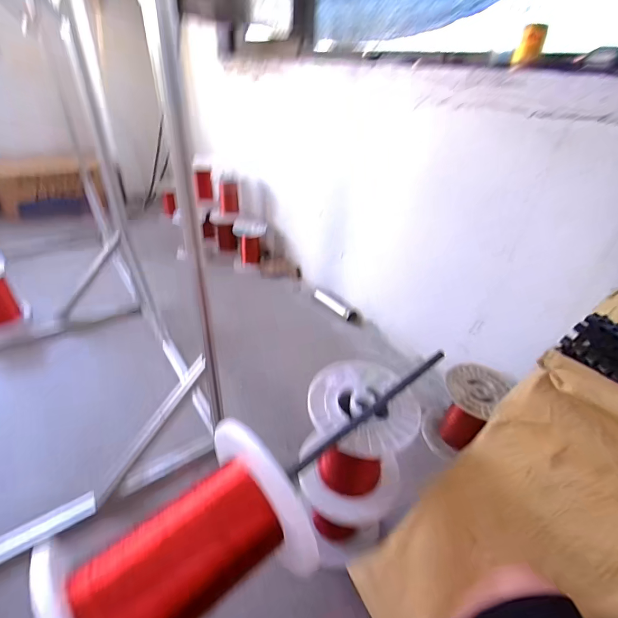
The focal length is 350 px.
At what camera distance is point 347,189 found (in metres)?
1.367

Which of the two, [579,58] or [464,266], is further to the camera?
[464,266]

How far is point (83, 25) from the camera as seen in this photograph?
6.223 feet

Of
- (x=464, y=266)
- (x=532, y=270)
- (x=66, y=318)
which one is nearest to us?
(x=532, y=270)

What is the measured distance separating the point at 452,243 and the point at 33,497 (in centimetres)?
136.4

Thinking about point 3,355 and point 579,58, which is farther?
point 3,355

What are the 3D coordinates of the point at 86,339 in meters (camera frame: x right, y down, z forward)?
(-0.876, 0.120, 1.369)

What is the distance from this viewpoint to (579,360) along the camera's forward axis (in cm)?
50.2

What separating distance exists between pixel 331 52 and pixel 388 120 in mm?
456

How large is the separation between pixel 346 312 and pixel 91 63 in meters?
2.123

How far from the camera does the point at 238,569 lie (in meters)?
0.392

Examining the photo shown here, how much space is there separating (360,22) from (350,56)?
0.108 metres

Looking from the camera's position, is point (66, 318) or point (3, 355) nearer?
point (3, 355)

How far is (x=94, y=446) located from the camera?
1.013 metres

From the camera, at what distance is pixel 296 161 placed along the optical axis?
5.247 feet

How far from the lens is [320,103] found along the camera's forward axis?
1376 mm

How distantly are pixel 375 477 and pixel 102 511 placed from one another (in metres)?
0.671

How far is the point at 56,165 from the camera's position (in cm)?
210.5

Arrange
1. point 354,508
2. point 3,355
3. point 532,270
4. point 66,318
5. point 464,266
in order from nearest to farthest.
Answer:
point 354,508
point 532,270
point 464,266
point 3,355
point 66,318

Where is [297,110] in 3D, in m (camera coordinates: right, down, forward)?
(-0.049, -0.860, 1.505)

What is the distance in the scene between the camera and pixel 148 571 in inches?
13.94

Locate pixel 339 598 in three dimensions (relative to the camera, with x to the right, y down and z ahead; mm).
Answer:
(64, 602, 721)

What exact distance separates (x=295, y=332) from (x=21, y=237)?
1.880 m
